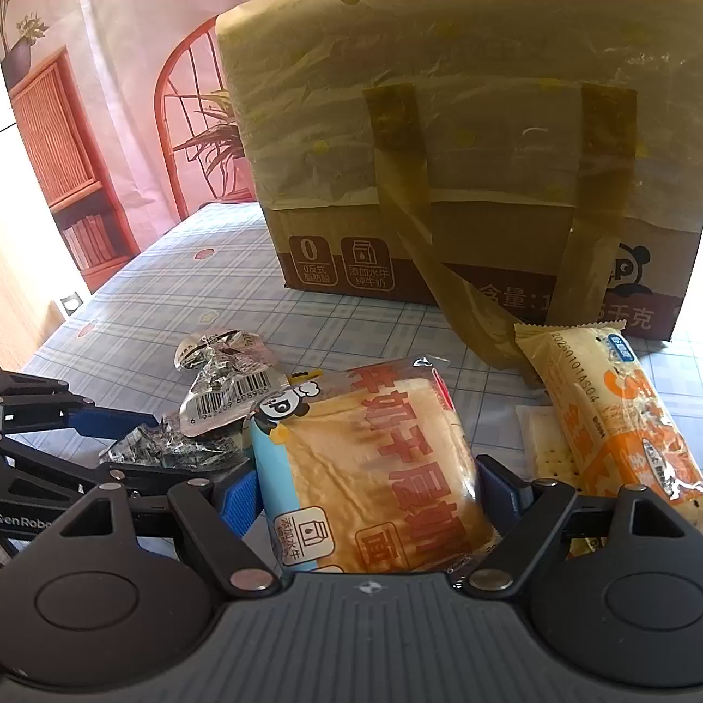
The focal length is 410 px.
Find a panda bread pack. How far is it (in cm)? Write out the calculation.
Location: (366, 463)
Endpoints: (263, 498), (468, 450)
Size in the image = √((468 − 263)² + (498 − 450)²) = 211 px
Actual size ≈ 6.5 cm
Depth = focal length × actual size / size in the image = 410 × 6.5 / 211 = 12.6 cm
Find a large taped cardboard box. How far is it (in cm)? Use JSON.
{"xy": [496, 72], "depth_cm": 15.0}
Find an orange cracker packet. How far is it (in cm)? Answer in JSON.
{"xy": [623, 436], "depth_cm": 12.2}
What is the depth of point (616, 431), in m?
0.124
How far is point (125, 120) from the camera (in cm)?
50.5
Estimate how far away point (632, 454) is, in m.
0.116
